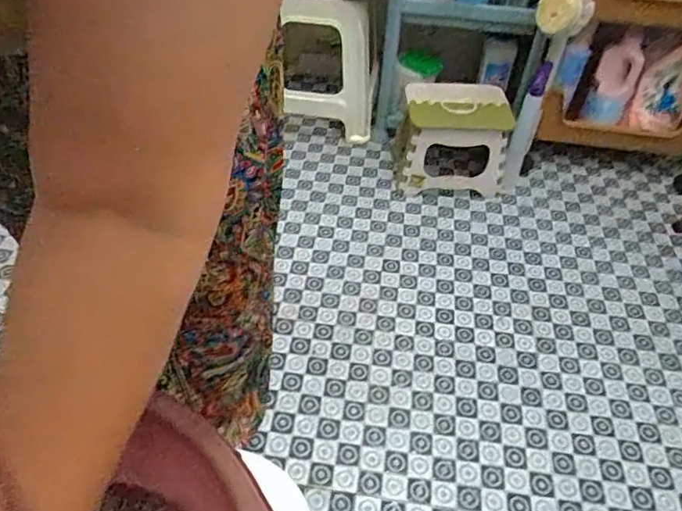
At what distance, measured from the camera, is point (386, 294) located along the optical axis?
1.10 meters

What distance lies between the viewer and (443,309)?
107.0 centimetres

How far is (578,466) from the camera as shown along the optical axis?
87.4 centimetres

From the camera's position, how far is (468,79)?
143.1 cm

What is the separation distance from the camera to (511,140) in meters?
1.23

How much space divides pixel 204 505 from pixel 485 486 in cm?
59.8

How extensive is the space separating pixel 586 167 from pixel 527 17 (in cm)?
39.6

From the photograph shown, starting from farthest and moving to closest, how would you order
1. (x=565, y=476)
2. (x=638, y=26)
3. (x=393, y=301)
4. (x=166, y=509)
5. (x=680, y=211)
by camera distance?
(x=680, y=211) > (x=638, y=26) > (x=393, y=301) > (x=565, y=476) > (x=166, y=509)

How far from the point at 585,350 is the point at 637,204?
1.501 feet

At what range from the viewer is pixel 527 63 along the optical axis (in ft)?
4.22

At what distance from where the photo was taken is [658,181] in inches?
52.80

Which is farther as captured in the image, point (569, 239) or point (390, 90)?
point (390, 90)

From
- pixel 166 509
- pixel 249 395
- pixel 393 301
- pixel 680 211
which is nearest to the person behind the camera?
pixel 166 509

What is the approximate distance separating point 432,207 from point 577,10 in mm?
488

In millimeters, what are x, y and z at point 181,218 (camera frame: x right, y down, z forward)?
(-70, -16, 239)

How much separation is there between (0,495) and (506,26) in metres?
1.41

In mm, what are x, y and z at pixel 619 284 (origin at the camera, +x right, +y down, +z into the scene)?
(598, 61, 1171)

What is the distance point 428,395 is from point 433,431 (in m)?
0.07

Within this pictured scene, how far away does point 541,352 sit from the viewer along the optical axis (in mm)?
1024

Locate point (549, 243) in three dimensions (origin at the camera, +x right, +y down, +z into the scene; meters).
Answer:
(0.468, -0.027, 1.224)

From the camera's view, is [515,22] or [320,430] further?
[515,22]

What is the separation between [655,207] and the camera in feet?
4.38

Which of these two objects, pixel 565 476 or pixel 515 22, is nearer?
pixel 565 476
